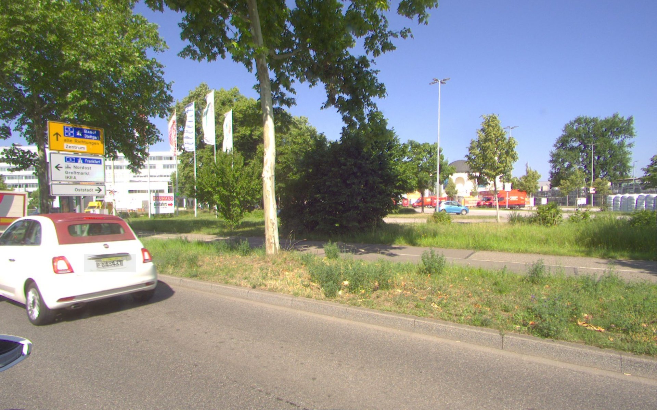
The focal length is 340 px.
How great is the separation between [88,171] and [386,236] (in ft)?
42.8

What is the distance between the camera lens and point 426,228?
15.7 meters

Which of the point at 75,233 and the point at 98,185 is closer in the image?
the point at 75,233

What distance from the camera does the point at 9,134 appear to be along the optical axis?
1557 cm

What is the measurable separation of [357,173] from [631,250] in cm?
942

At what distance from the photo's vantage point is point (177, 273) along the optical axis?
738 centimetres

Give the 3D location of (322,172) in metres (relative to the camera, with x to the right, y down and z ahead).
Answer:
(-0.29, -1.69, 15.39)

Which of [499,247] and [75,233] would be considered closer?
[75,233]

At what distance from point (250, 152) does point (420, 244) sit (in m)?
47.7

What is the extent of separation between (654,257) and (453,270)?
6011 millimetres

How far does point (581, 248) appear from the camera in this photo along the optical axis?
10.6 meters

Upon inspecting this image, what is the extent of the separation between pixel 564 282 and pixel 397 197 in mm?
8633

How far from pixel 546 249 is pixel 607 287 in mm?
5245

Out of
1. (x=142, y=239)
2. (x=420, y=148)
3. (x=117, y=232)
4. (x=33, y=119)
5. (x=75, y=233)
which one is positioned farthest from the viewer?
(x=420, y=148)

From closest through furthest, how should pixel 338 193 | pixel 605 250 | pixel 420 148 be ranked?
pixel 605 250, pixel 338 193, pixel 420 148

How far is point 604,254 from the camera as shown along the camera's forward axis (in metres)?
9.50

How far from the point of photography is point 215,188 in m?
20.6

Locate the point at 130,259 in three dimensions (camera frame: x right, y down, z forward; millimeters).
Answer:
(-3038, 702, 5133)

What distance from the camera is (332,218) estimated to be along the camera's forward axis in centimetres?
1462

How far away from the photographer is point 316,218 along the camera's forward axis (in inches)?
610

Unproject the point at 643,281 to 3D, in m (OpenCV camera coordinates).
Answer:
(5.80, 1.25, 6.19)

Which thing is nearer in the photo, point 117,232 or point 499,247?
point 117,232

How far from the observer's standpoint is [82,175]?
14455 mm
